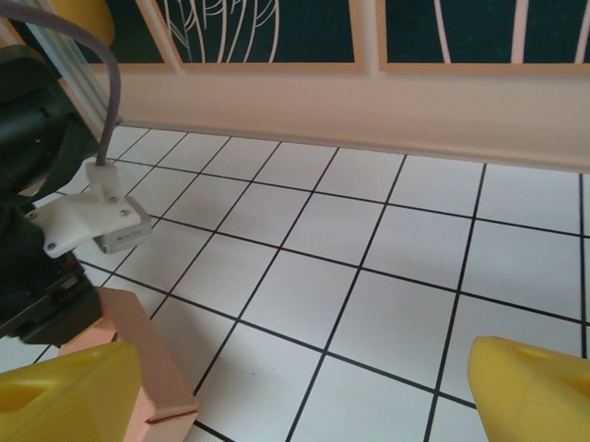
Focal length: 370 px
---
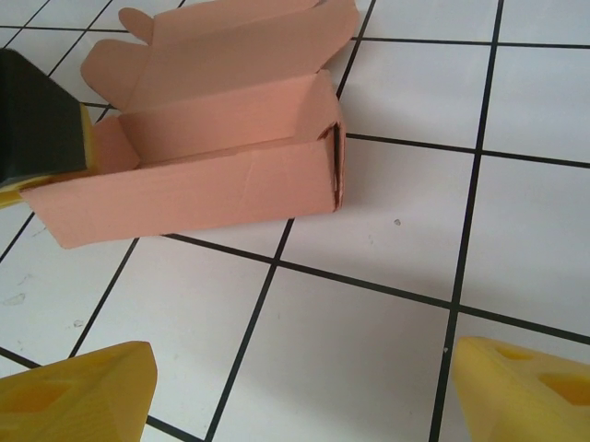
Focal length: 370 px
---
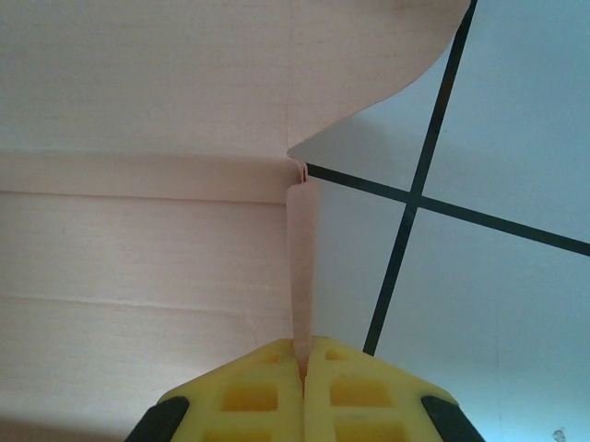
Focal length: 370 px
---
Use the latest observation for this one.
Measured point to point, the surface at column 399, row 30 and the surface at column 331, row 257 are 8.3 cm apart.
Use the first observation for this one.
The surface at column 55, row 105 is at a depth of 20.6 cm.
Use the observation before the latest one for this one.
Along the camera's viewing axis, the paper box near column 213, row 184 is 17.0 cm out.
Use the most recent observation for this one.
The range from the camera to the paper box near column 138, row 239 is 12.5 cm.
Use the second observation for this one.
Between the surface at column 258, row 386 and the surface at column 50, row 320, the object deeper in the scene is the surface at column 50, row 320.
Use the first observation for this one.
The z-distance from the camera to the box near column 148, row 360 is 28.5 cm.
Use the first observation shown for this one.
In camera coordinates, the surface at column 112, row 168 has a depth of 30.5 cm.
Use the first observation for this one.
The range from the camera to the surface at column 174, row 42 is 58.7 cm.
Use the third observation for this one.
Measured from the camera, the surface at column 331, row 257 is 12.3 cm away.
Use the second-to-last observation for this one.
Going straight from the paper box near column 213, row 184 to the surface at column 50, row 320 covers 15.2 cm.
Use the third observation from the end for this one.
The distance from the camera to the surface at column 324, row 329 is 35.5 cm.
